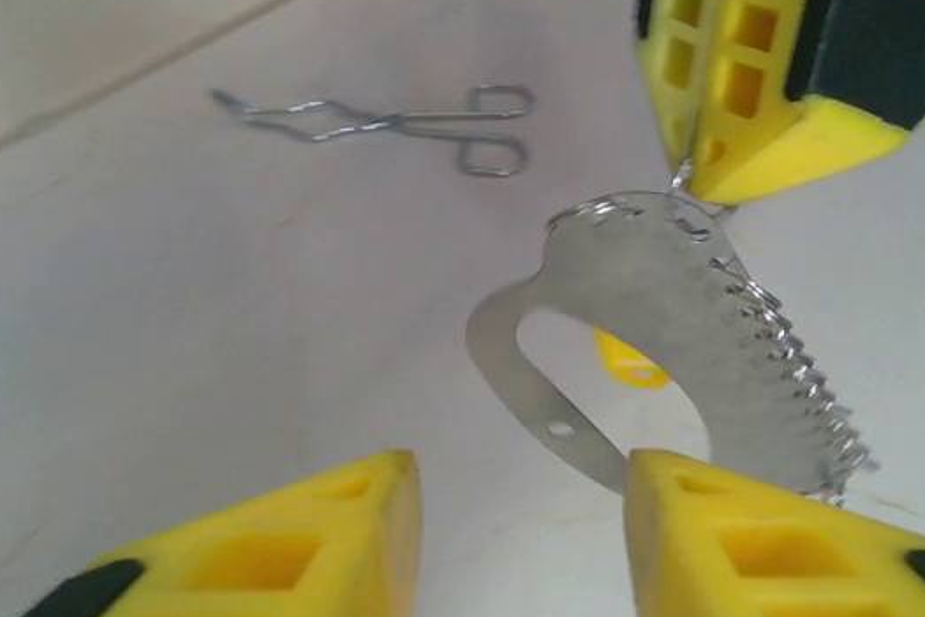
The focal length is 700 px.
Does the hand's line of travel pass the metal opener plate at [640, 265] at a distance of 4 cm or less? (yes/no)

Yes.

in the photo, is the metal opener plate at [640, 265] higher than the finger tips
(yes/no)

Yes.

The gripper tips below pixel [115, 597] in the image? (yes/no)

No.

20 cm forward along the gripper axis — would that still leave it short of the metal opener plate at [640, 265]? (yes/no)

No.

